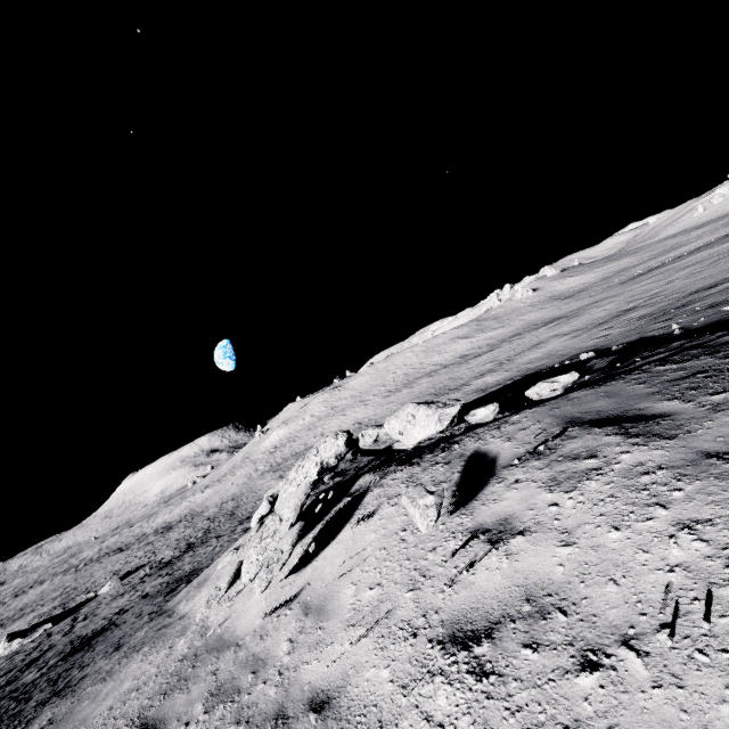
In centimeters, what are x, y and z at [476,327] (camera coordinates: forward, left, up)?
(7656, -2357, 778)

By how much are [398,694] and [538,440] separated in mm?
3130

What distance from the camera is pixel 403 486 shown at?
5.88m

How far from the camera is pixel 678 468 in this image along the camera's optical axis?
2904mm

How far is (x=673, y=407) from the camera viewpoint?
3.86 metres

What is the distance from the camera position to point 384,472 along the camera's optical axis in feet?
23.2

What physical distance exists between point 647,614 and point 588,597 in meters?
0.35

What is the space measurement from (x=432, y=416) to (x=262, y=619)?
3.48 metres

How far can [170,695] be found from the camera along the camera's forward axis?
13.9 feet

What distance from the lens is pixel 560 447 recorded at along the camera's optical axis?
416 centimetres

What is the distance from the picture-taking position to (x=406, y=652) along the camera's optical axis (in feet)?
9.52

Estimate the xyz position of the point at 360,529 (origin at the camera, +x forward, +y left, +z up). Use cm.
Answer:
(545, 6, -246)

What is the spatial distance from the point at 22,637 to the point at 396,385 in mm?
50462

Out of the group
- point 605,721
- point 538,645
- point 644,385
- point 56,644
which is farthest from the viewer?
point 56,644

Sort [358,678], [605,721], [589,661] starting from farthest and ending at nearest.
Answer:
1. [358,678]
2. [589,661]
3. [605,721]

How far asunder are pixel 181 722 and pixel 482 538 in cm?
351

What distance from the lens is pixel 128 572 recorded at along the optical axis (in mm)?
33250

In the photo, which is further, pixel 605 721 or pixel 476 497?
pixel 476 497

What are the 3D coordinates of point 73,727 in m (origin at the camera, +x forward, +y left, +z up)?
(4.86, 3.88, -4.83)

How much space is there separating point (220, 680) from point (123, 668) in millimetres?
3492

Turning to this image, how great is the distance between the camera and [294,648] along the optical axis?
3822 millimetres

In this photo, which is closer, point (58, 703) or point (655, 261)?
point (58, 703)

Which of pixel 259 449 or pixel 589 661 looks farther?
pixel 259 449
